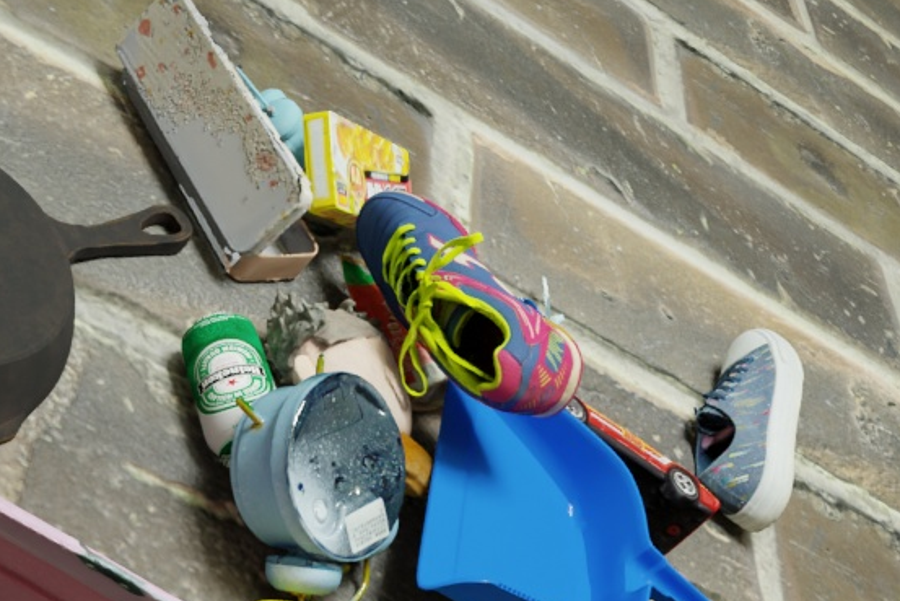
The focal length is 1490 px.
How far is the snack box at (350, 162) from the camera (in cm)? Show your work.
Edge pixels: (340, 114), (340, 227)
True size ≈ 8.8 cm
Apparent size = 227 - 114 = 113 px
Depth = focal length · true size / apparent size = 1490 · 8.8 / 113 = 116.0 cm
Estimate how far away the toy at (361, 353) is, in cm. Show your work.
Edge pixels: (268, 318), (432, 463)
True size ≈ 15.1 cm
Apparent size = √((432 - 268)² + (463 - 318)²) = 219 px
Depth = focal length · true size / apparent size = 1490 · 15.1 / 219 = 102.7 cm
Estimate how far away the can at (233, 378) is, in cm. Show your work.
Edge pixels: (189, 326), (227, 460)
True size ≈ 9.1 cm
Apparent size = √((227 - 189)² + (460 - 326)²) = 139 px
Depth = focal length · true size / apparent size = 1490 · 9.1 / 139 = 97.5 cm
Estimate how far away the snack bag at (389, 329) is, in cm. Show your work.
Edge pixels: (346, 251), (439, 410)
True size ≈ 14.0 cm
Apparent size = √((439 - 346)² + (410 - 251)²) = 184 px
Depth = focal length · true size / apparent size = 1490 · 14.0 / 184 = 113.4 cm
